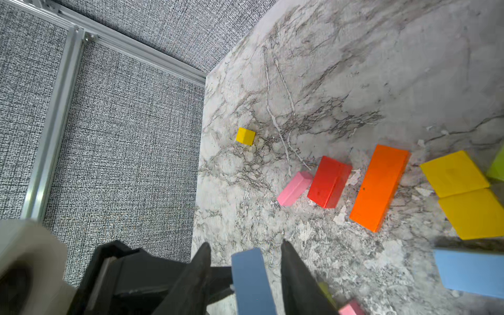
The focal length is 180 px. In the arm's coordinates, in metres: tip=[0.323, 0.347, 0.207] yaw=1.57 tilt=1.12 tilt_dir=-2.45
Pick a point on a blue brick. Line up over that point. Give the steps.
Blue brick: pixel (249, 281)
Going straight down, the gripper lands at: (374, 232)
Gap right in the picture ≈ 0.011 m, after correcting for the viewing angle (in raw pixels, the point is left of the landing spot)
Gap up in the picture ≈ -0.008 m
Picture right, in the arm's axes = (cos(yaw), sin(yaw)) = (cos(1.57), sin(1.57)) = (0.001, 1.000)
Picture up, in the arm's axes = (-sin(yaw), cos(yaw)) = (-1.000, 0.001)
Move = gap right * picture right + gap up * picture up = 0.011 * (0.001, 1.000) + (-0.008) * (-1.000, 0.001) = (0.008, 0.011) m
Goal = tip + move = (0.323, 0.347) + (0.008, 0.011) = (0.331, 0.358) m
Length of the move = sqrt(0.008^2 + 0.011^2) = 0.014 m
Already lined up (within 0.02 m)? 0.014 < 0.02, so yes
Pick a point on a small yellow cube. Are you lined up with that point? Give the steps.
Small yellow cube: pixel (245, 136)
Going straight down, the gripper lands at: (374, 232)
Gap right in the picture ≈ -0.217 m
Gap up in the picture ≈ 0.173 m
Picture right, in the arm's axes = (cos(yaw), sin(yaw)) = (cos(1.57), sin(1.57)) = (0.001, 1.000)
Picture up, in the arm's axes = (-sin(yaw), cos(yaw)) = (-1.000, 0.001)
Move = gap right * picture right + gap up * picture up = -0.217 * (0.001, 1.000) + 0.173 * (-1.000, 0.001) = (-0.173, -0.217) m
Goal = tip + move = (0.323, 0.347) + (-0.173, -0.217) = (0.150, 0.130) m
Length of the move = sqrt((-0.173)^2 + (-0.217)^2) = 0.278 m
Lined up (within 0.02 m)? 0.278 >= 0.02, so no
